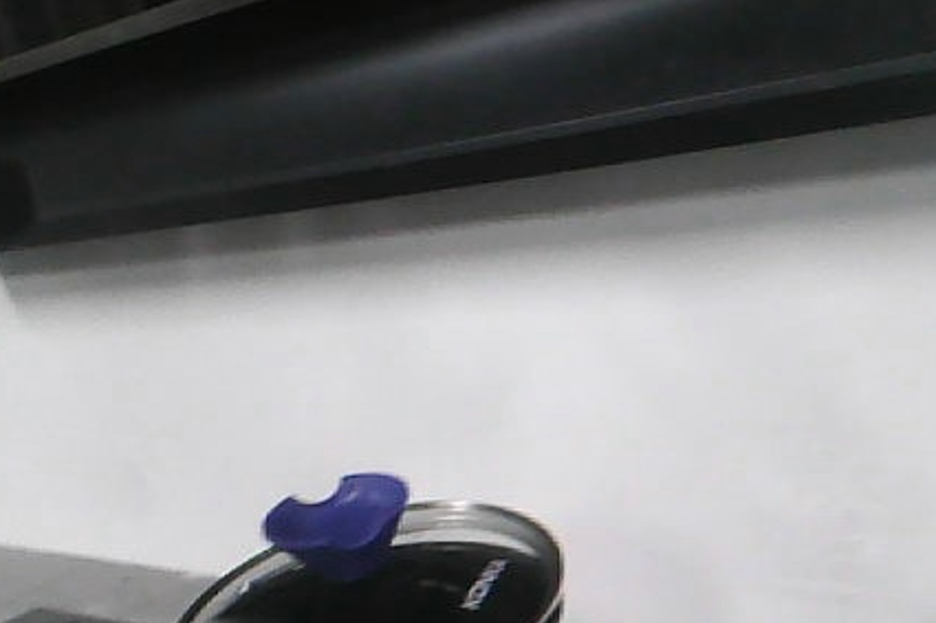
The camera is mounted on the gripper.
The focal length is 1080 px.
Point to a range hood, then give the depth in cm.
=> column 459, row 78, 58.9 centimeters
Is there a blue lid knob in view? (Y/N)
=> Y
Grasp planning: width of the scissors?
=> I can't find the scissors in this picture.
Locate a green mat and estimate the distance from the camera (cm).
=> I can't spot any green mat.
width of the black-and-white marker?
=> There isn't a black-and-white marker in this view.
